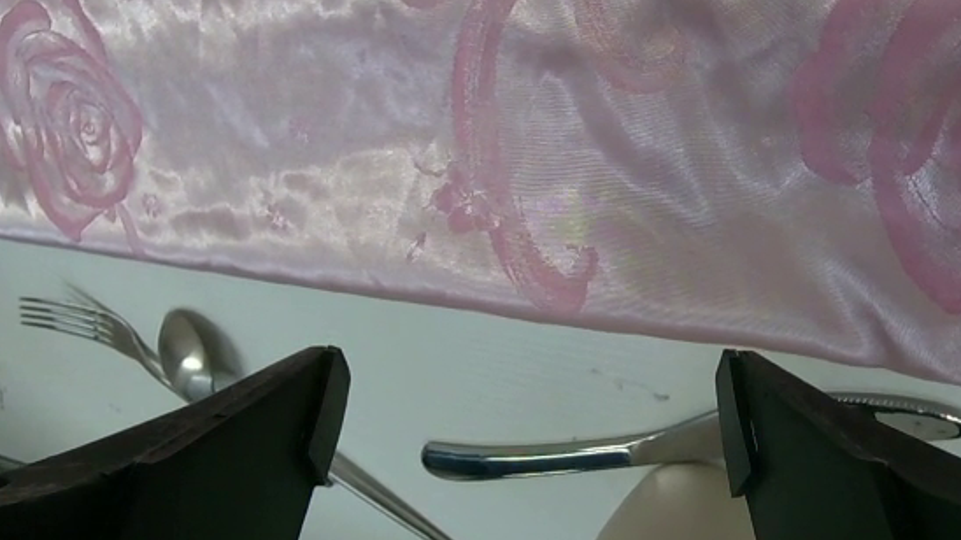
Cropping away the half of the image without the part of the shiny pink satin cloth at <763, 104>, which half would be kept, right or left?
right
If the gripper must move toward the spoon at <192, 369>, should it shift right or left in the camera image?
left
